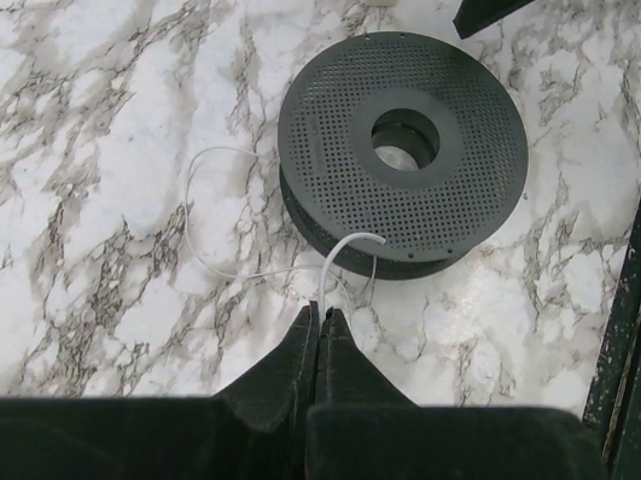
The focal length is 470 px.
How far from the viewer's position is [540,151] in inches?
17.74

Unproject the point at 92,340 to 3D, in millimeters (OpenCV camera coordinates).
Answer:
(-178, 79, 373)

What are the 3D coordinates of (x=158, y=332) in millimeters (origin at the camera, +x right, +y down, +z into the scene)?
(-128, 74, 378)

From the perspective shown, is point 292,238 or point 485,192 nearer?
point 485,192

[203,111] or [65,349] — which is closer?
[65,349]

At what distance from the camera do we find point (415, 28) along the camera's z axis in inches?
19.08

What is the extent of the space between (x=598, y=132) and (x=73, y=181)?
0.495m

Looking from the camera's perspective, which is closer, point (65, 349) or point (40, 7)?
point (65, 349)

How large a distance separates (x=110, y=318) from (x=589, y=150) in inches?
18.27

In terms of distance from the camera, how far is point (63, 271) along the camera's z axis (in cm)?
38.8

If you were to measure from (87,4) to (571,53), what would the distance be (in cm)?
48.7

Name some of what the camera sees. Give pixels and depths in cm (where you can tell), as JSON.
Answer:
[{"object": "spool", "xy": [403, 146], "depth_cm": 43.2}, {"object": "thin white cable", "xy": [325, 270]}]

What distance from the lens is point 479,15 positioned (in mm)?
316

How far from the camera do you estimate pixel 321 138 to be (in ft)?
1.196

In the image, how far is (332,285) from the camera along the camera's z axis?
0.398 m

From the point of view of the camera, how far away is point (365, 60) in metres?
0.388

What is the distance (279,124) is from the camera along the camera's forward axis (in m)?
0.366

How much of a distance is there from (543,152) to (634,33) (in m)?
0.196
